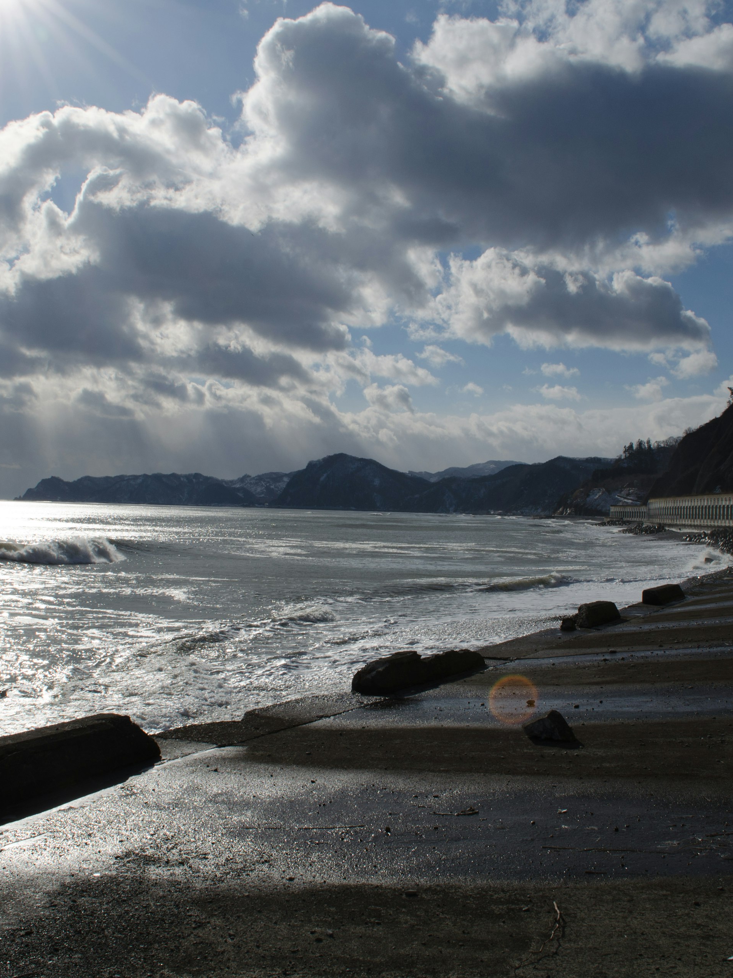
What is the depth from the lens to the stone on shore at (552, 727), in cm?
562.9
